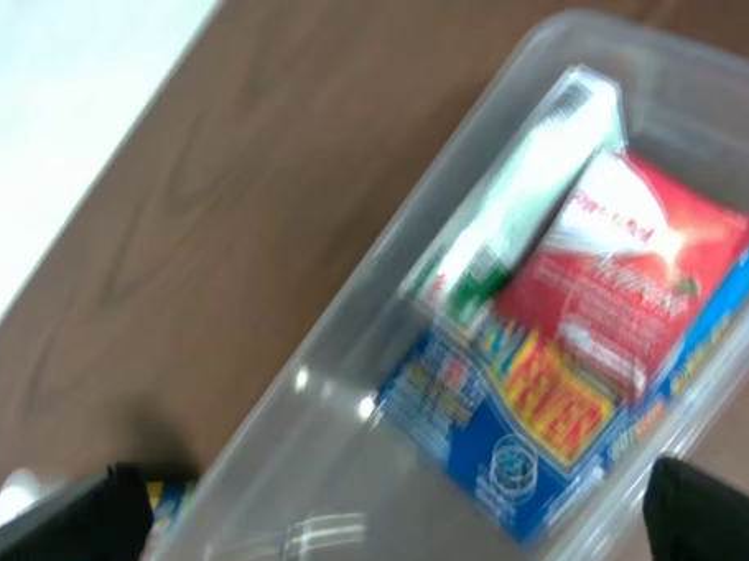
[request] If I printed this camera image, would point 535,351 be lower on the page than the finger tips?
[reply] no
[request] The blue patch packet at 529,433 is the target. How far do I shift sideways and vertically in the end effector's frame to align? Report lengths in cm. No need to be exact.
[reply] 7cm right and 9cm down
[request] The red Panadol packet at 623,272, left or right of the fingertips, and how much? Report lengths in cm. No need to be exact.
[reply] 9cm right
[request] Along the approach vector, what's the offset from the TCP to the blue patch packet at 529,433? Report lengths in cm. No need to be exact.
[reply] roughly 12cm
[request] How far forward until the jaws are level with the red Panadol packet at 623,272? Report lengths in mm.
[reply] roughly 124mm
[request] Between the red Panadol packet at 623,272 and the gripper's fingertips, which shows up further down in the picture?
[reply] the gripper's fingertips
